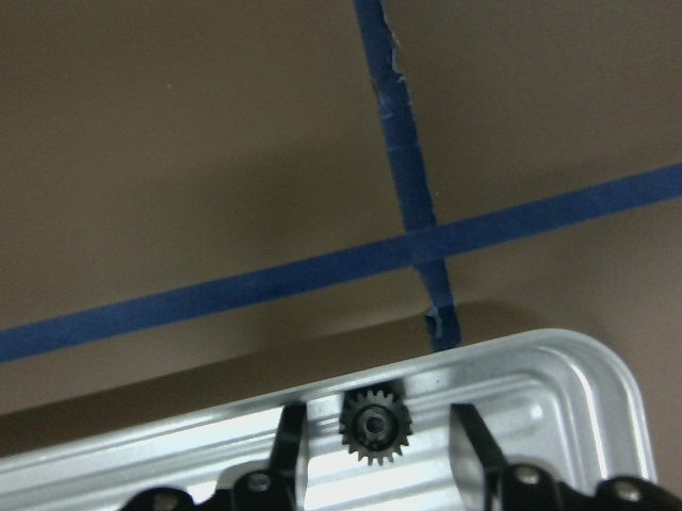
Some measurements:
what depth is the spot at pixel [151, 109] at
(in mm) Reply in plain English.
Looking through the camera, the spot at pixel [151, 109] is about 150 mm away.

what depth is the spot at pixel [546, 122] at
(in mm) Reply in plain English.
Looking through the camera, the spot at pixel [546, 122] is about 153 mm away.

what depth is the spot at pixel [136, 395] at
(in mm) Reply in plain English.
Looking through the camera, the spot at pixel [136, 395] is about 156 mm away.

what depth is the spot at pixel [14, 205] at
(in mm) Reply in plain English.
Looking through the camera, the spot at pixel [14, 205] is about 152 mm away.

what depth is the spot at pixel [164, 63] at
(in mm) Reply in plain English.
Looking through the camera, the spot at pixel [164, 63] is about 150 mm away.

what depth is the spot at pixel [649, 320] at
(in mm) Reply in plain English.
Looking through the camera, the spot at pixel [649, 320] is about 158 mm away.

